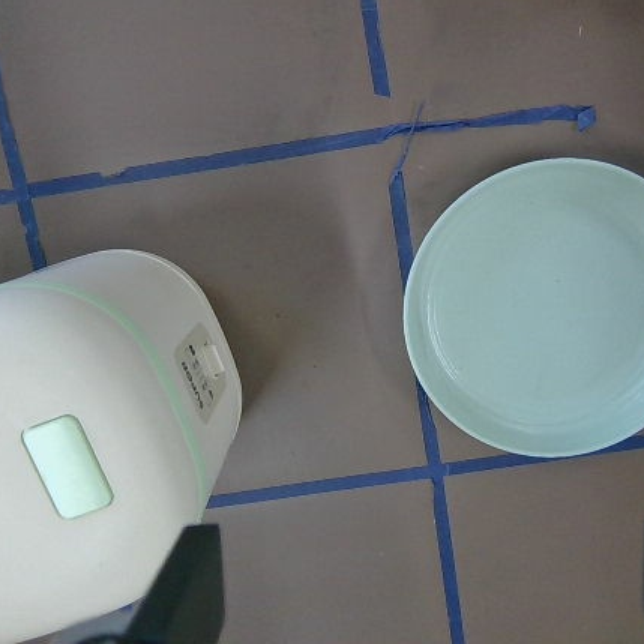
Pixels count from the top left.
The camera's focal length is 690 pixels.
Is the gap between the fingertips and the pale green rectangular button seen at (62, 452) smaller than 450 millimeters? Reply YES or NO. YES
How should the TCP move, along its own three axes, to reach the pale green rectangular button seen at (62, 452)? left 148 millimeters, down 26 millimeters and forward 136 millimeters
